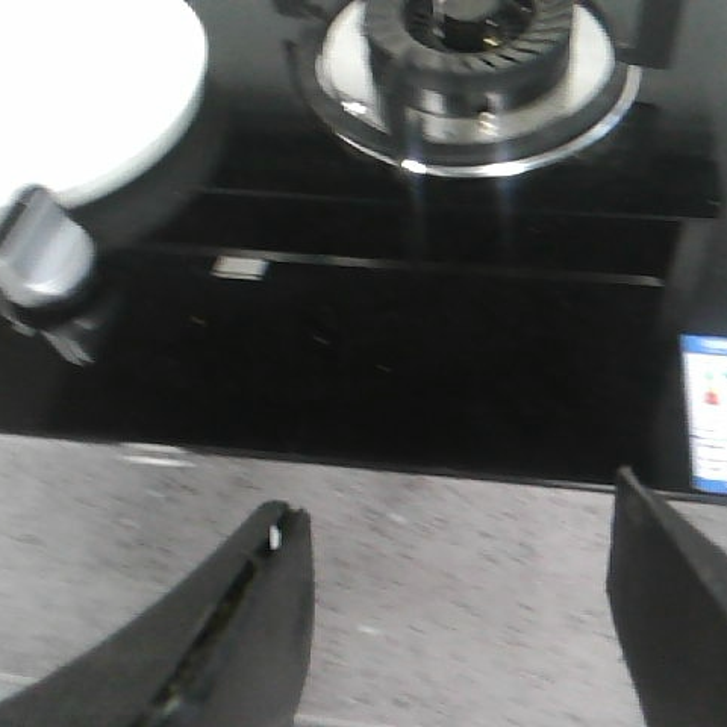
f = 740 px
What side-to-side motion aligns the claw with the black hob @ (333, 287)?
Roughly 0.052 m to the left.
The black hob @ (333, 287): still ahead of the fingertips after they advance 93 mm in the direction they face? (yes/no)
Yes
